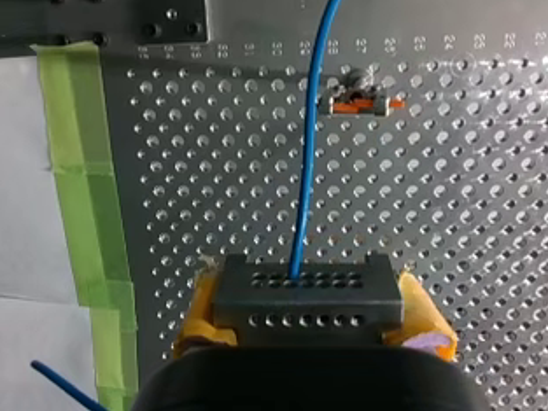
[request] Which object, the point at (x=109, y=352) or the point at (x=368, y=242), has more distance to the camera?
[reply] The point at (x=109, y=352)
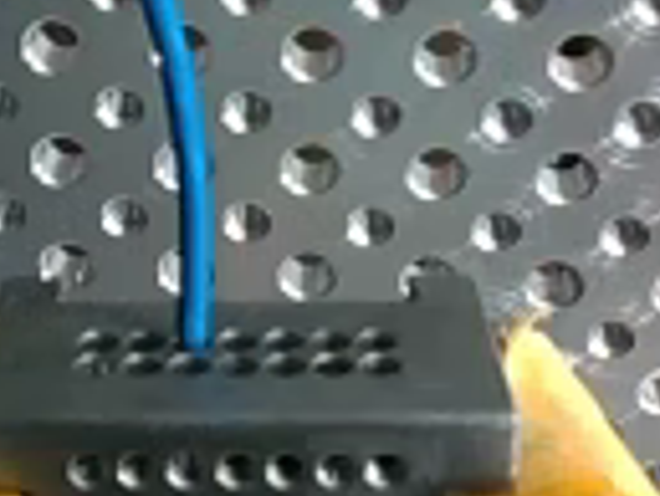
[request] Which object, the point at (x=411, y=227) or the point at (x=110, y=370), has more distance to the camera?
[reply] The point at (x=411, y=227)
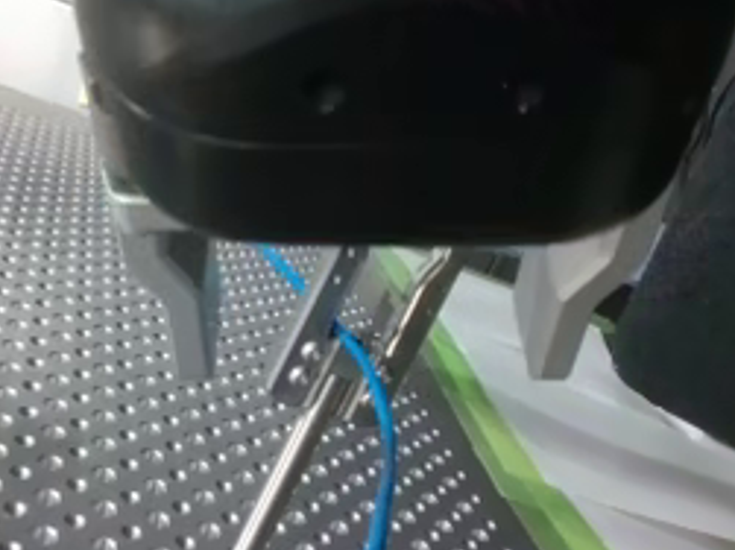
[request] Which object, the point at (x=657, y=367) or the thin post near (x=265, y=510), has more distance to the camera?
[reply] The point at (x=657, y=367)
